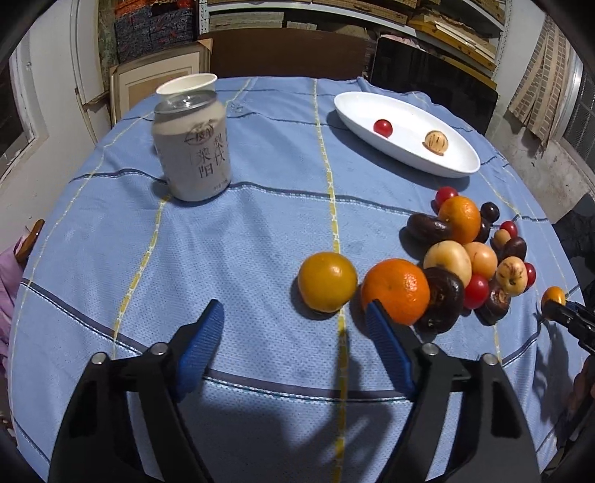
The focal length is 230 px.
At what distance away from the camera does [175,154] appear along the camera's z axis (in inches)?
5.81

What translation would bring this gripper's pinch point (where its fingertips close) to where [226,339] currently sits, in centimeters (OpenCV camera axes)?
(-4.2, 2.4, -0.1)

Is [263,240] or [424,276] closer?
[424,276]

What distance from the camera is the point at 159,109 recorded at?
0.425 feet

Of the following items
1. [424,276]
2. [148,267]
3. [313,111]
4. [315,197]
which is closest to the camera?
[424,276]

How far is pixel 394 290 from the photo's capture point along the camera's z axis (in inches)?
4.74

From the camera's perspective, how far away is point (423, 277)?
0.12 metres

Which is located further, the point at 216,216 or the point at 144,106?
the point at 144,106

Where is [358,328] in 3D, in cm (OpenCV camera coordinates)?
(4.3, 5.6, 14.1)

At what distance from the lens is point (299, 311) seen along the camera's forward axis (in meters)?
0.15

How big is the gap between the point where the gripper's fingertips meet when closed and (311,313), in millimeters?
22

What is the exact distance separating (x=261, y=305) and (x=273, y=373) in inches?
1.78

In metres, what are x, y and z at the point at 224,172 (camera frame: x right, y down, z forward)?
(-0.062, -0.065, 0.189)

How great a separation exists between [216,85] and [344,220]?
1.582 feet

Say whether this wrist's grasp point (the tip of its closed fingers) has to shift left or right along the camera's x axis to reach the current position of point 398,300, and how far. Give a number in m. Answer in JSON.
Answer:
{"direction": "right", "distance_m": 0.060}

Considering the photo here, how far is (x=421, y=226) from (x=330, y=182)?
0.327 feet

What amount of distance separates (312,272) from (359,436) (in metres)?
0.11

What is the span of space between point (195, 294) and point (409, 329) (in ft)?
0.43

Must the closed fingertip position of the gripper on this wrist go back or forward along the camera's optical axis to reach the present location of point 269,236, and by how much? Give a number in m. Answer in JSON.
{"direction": "forward", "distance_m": 0.046}

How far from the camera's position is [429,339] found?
0.14 m

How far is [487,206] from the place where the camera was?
0.692ft

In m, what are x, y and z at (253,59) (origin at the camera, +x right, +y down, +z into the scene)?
(-0.214, -0.968, 0.890)

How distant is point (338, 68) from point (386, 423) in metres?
1.38

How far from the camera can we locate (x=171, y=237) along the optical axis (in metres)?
0.17

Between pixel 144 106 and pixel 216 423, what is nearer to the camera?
pixel 216 423

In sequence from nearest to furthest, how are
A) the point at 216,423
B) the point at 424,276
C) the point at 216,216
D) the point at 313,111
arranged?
the point at 216,423 < the point at 424,276 < the point at 216,216 < the point at 313,111

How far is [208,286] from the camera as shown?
0.15 meters
